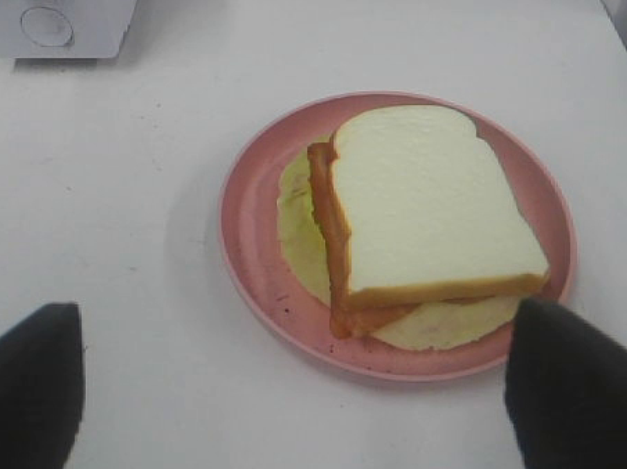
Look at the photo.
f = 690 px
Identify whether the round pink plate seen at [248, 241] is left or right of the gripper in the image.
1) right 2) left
2
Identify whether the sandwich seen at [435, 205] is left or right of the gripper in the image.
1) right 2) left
1
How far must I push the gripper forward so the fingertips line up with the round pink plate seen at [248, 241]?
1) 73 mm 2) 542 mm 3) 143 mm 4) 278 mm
4
